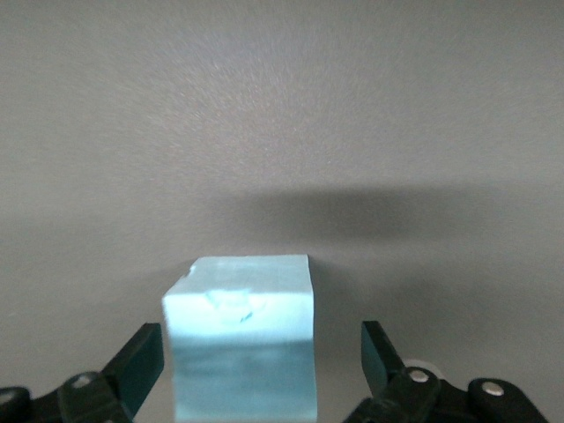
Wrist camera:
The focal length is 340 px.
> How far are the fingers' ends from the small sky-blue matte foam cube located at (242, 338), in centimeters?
Roughly 3.6 centimeters.
